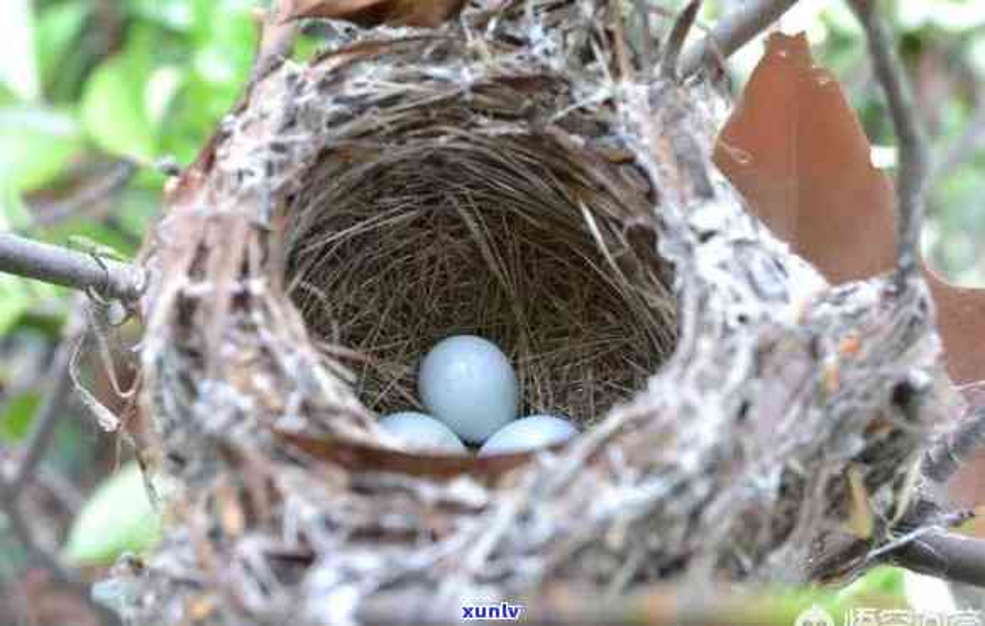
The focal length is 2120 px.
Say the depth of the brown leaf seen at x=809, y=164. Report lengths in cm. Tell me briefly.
Roughly 28.9 cm.
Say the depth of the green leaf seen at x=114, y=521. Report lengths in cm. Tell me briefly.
Roughly 39.4 cm.
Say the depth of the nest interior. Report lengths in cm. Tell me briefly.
Roughly 32.5 cm.
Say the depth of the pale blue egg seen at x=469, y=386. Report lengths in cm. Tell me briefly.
Roughly 31.5 cm.
